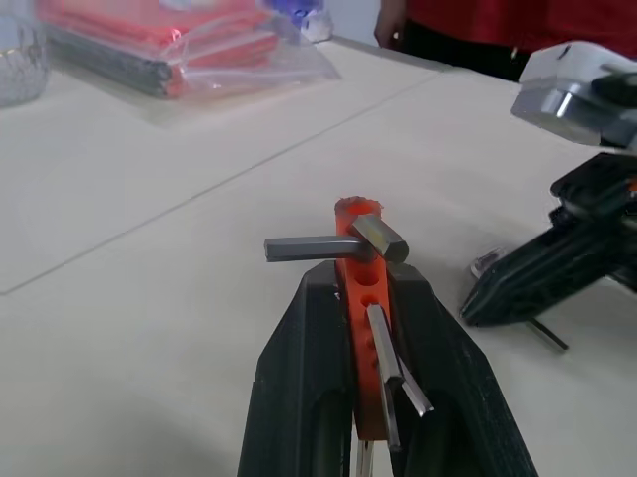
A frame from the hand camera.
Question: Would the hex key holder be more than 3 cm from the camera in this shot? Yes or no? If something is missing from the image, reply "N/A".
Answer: Yes

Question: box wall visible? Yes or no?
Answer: No

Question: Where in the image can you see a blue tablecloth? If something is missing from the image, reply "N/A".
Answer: N/A

